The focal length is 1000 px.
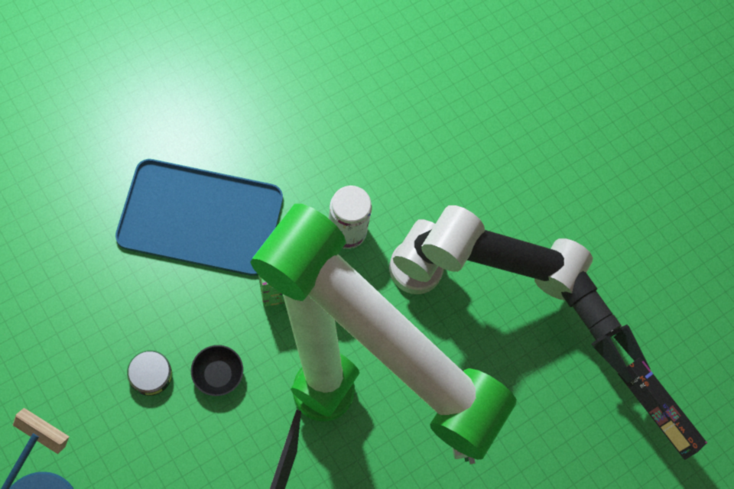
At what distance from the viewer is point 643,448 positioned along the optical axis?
201.5 cm

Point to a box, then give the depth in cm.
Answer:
[664,409], 189.9 cm

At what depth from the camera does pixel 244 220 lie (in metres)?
2.12

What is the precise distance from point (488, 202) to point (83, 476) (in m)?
1.01

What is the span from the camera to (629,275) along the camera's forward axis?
2.15 m

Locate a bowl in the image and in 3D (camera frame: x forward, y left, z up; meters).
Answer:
(216, 370), at (1.997, 0.300, -0.251)

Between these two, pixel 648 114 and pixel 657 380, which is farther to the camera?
pixel 648 114

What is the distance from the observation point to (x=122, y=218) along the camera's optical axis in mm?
2094

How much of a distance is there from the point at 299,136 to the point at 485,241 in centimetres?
54.5

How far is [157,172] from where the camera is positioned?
214.5 cm

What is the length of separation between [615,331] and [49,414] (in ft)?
3.68

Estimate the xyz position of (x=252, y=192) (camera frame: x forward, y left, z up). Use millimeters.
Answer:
(2145, 245, 111)

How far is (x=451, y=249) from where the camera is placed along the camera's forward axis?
1.83m

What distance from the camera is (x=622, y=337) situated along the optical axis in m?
1.99

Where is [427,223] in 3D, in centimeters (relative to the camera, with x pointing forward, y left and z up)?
(199.3, -12.1, 4.2)

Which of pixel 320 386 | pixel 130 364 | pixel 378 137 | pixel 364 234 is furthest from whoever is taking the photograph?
pixel 378 137

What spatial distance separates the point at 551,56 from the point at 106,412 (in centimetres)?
127.2

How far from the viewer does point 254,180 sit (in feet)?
7.03

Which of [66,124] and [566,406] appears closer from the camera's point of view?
[566,406]
